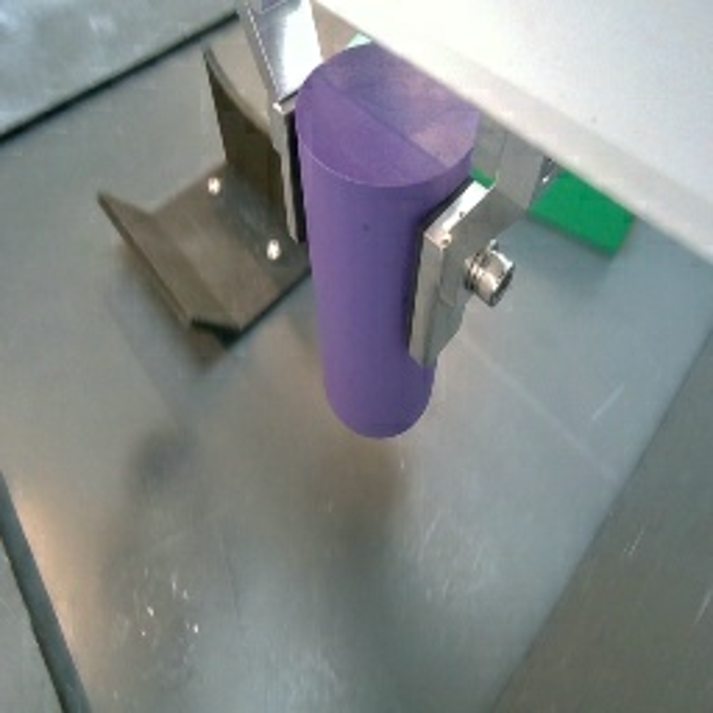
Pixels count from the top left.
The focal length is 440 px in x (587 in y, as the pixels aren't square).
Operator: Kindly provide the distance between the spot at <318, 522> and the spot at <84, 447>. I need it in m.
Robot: approx. 0.142 m
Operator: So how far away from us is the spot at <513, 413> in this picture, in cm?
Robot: approx. 25.2 cm
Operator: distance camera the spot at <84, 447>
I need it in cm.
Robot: approx. 25.0 cm
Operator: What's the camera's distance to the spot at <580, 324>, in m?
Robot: approx. 0.278 m
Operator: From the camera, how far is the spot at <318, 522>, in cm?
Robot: approx. 22.7 cm
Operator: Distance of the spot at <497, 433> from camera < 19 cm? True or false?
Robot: false
